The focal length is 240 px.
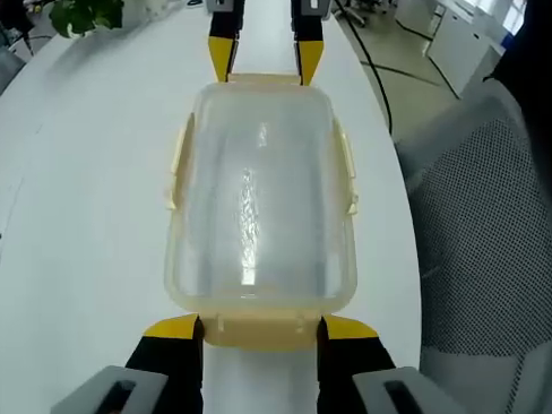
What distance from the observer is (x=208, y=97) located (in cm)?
17.6

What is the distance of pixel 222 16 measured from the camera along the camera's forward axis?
139 millimetres

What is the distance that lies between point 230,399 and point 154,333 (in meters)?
0.138

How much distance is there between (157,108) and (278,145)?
21.1cm

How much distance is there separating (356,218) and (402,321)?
0.390ft

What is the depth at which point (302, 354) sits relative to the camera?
0.180m

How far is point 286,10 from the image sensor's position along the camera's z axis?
46.2 cm

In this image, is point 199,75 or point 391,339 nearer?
point 391,339

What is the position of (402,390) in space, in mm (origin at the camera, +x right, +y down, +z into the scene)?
(37, 53, 47)

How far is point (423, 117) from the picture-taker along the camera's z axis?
4.955ft

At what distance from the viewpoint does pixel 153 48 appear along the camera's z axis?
1.192 feet

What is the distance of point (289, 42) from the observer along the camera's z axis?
14.93 inches

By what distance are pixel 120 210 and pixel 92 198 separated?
0.052 metres

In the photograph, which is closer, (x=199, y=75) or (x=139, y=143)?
(x=139, y=143)

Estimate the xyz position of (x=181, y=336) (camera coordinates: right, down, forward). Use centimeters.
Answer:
(-3.8, 5.3, 8.3)

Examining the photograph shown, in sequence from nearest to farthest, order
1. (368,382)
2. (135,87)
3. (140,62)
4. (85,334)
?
(368,382) < (85,334) < (135,87) < (140,62)

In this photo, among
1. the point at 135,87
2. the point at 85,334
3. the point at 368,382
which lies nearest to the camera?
the point at 368,382

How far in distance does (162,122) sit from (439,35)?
3032 millimetres

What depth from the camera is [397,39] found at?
82.13 inches

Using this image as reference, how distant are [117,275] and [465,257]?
37.0cm

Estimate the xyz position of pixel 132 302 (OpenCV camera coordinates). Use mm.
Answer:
(-136, 91, 186)

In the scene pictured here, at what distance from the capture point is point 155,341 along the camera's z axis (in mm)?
77

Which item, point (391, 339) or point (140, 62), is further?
point (140, 62)
